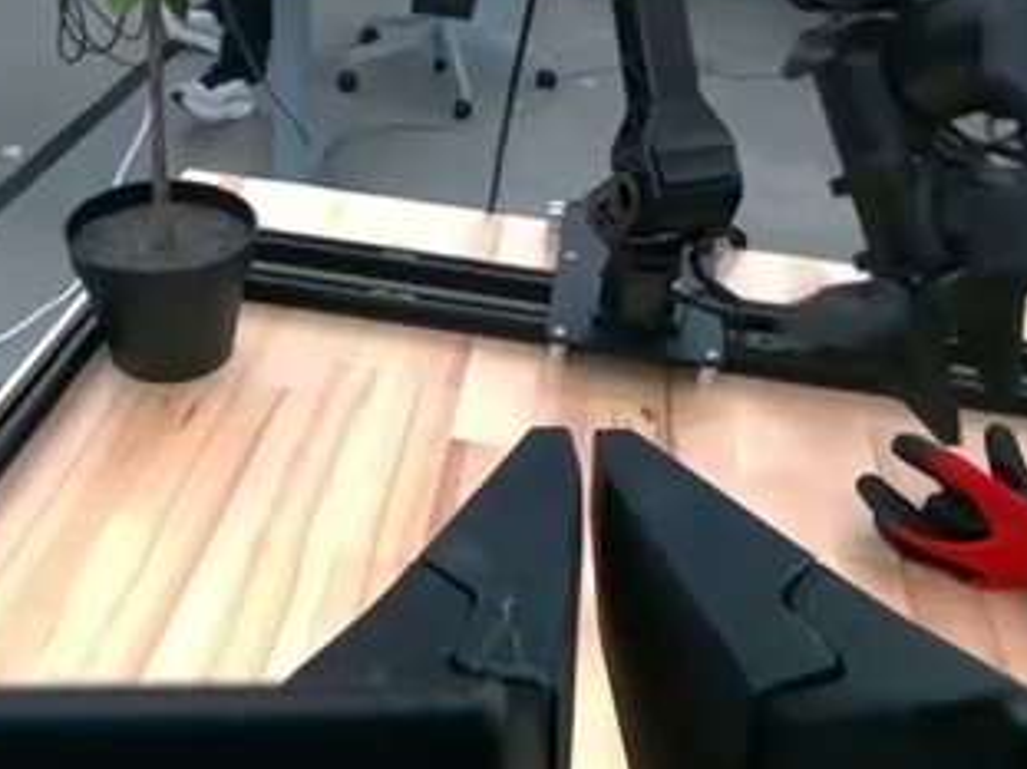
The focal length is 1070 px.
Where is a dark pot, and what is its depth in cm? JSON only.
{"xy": [163, 288], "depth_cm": 65.5}
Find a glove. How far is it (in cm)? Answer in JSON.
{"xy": [992, 533], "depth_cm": 60.0}
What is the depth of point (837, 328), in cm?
50.5
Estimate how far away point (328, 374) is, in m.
0.729
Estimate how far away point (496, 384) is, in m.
0.740
